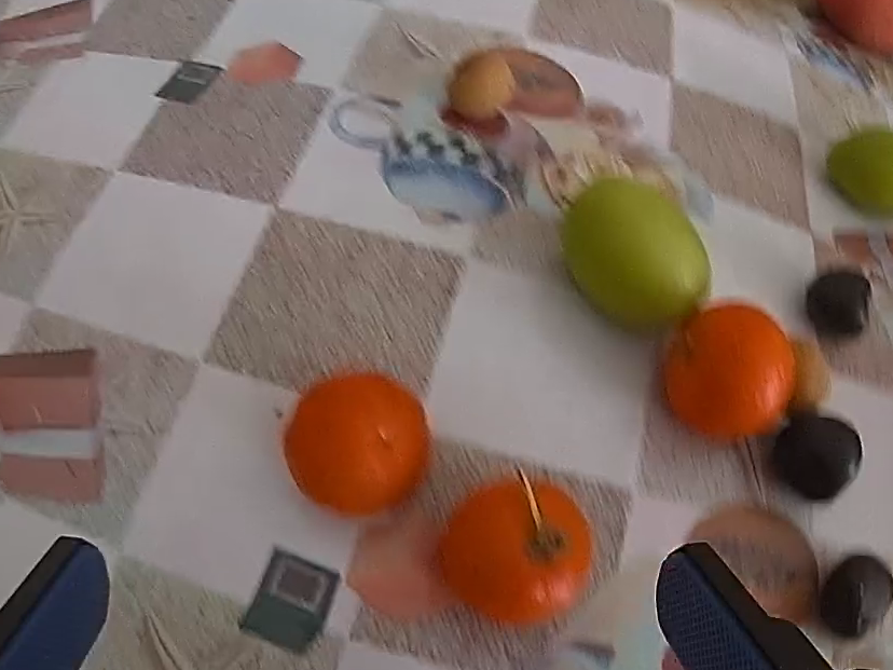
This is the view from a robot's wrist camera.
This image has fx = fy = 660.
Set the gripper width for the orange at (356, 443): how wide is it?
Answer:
~35 mm.
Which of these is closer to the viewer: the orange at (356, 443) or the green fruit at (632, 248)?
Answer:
The orange.
